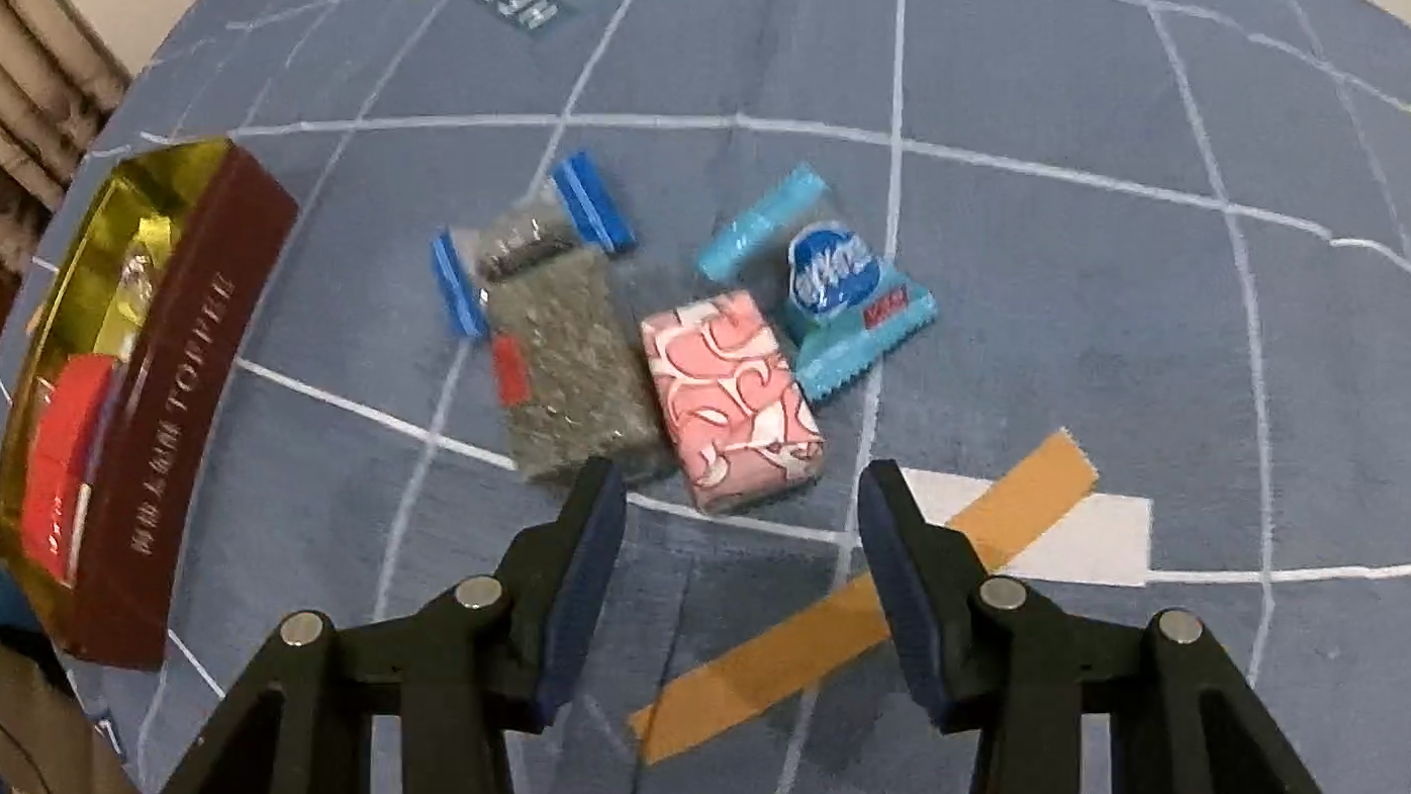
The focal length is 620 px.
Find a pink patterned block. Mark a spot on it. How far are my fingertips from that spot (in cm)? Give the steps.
Where the fingertips would meet: pixel (744, 480), depth ≈ 12.9 cm
Pink patterned block: pixel (747, 437), depth ≈ 13.6 cm
Forward = object depth - fingertip depth = 13.6 - 12.9 = 0.7 cm
Right of the fingertips ≈ 0.1 cm
Down from the fingertips ≈ -0.8 cm
Straight-line distance = sqrt(forward^2 + right^2 + down^2) = sqrt(0.7^2 + 0.1^2 + (-0.8)^2) = 1.1 cm
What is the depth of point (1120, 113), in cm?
19.5
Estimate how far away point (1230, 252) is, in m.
0.163
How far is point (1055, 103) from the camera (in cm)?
20.0
